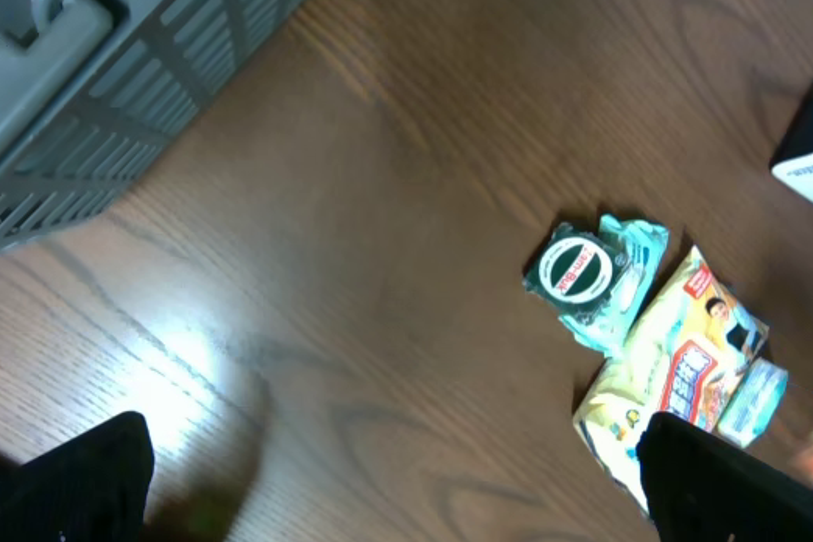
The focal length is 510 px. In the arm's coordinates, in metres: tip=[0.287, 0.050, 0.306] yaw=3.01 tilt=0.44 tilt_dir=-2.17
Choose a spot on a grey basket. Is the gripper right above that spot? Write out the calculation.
Grey basket: pixel (11, 144)
Where the gripper would land: (306, 279)
Gap right in the image ≈ -0.085 m
Gap up in the image ≈ 0.061 m
Image right, in the arm's axes = (cos(yaw), sin(yaw)) = (cos(3.01), sin(3.01)) = (-0.991, 0.131)
Image up, in the arm's axes = (-sin(yaw), cos(yaw)) = (-0.131, -0.991)
Move = gap right × image right + gap up × image up = -0.085 × (-0.991, 0.131) + 0.061 × (-0.131, -0.991) = (0.076, -0.072) m
New position = tip + move = (0.287, 0.050) + (0.076, -0.072) = (0.363, -0.022) m
Length of the move = √(0.076² + (-0.072)²) = 0.105 m
Lined up (within 0.02 m)? 0.105 ≥ 0.02, so no
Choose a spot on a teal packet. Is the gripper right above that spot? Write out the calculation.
Teal packet: pixel (614, 260)
Where the gripper would land: (306, 279)
Gap right in the image ≈ 0.241 m
Gap up in the image ≈ 0.017 m
Image right, in the arm's axes = (cos(yaw), sin(yaw)) = (cos(3.01), sin(3.01)) = (-0.991, 0.131)
Image up, in the arm's axes = (-sin(yaw), cos(yaw)) = (-0.131, -0.991)
Move = gap right × image right + gap up × image up = 0.241 × (-0.991, 0.131) + 0.017 × (-0.131, -0.991) = (-0.241, 0.015) m
New position = tip + move = (0.287, 0.050) + (-0.241, 0.015) = (0.046, 0.065) m
Length of the move = √((-0.241)² + 0.015²) = 0.241 m
Lined up (within 0.02 m)? 0.241 ≥ 0.02, so no
